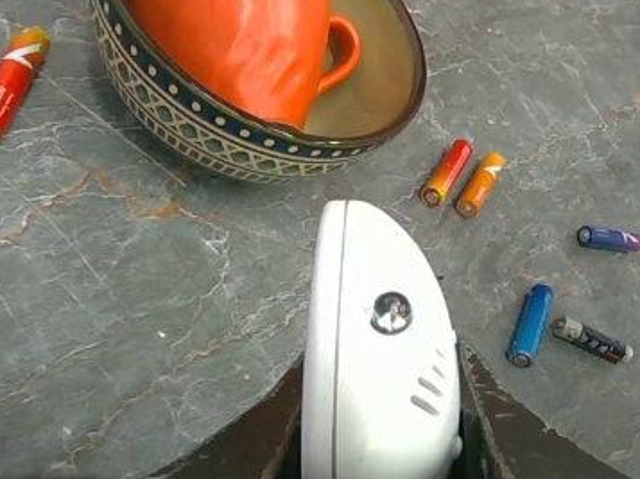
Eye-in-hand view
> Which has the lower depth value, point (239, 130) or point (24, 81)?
point (239, 130)
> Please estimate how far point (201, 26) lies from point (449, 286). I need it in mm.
141
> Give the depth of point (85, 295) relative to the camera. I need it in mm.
215
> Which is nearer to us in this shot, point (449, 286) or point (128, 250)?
point (128, 250)
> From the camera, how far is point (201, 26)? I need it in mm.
213
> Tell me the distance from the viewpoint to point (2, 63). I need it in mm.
232
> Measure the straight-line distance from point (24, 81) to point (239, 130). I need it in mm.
78
